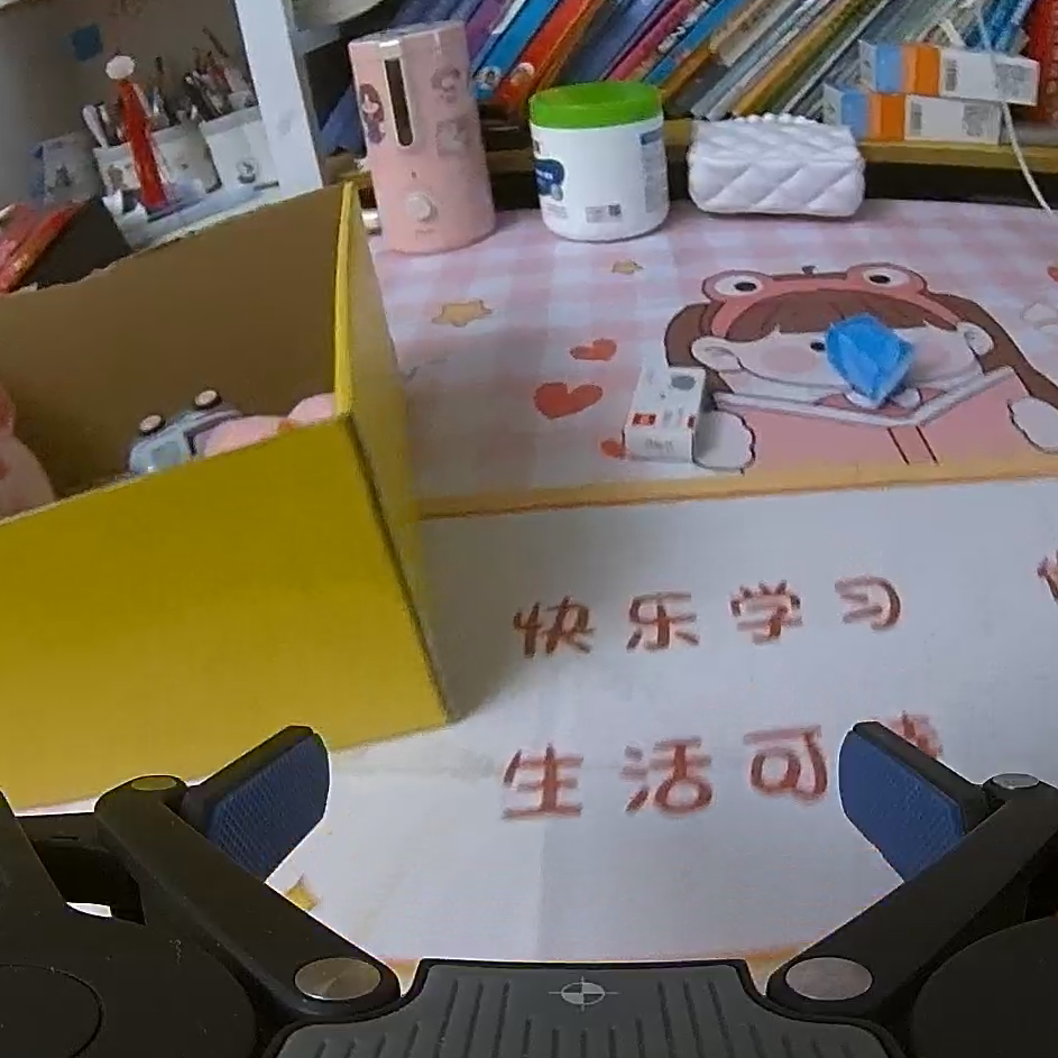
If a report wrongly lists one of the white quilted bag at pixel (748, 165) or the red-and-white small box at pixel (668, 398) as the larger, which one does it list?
The red-and-white small box
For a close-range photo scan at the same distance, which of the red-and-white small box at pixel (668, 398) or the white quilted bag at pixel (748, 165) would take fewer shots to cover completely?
The red-and-white small box
